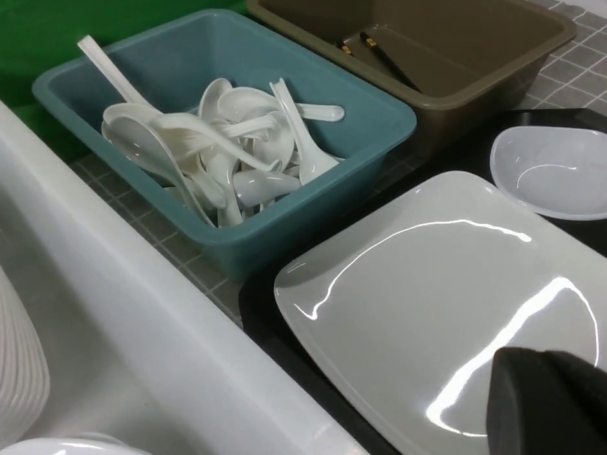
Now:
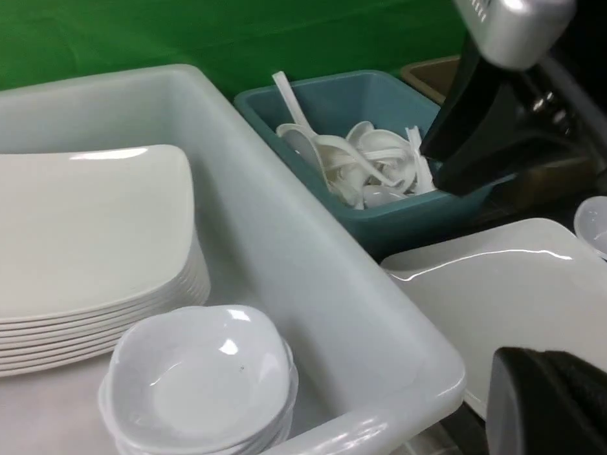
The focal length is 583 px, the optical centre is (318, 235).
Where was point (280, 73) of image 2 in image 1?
[87, 38]
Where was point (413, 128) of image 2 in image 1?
[279, 82]
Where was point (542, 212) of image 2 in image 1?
[454, 162]
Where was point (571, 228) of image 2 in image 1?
[490, 177]
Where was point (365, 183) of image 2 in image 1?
[234, 169]
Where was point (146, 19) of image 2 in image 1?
out of view
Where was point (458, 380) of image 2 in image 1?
out of view
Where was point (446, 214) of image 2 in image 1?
[342, 195]
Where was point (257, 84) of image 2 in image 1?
[60, 59]
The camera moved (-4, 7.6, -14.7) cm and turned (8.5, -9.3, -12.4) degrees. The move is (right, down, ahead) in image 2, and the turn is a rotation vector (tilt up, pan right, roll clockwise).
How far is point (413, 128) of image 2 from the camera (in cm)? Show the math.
Match in image 1: (279, 82)
Lens distortion: small
Corrected for the turn = (279, 82) rotated by (-8.5, 9.3, 12.4) degrees = (397, 176)
Parallax in y = 176 − 128 = 48 px
Pixels from centre = 176 − 235 = -59 px
Depth = (focal length × move down − pixels from centre × move ahead) / parallax = (583 × 7.6 − (-59) × (-14.7)) / 48 = (4430.8 − 867.3) / 48 = 3563.5 / 48 = 74.2 cm
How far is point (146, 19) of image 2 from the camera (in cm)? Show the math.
Match in image 1: out of view, so can't triangulate
Estimated depth ≈ 66.0 cm
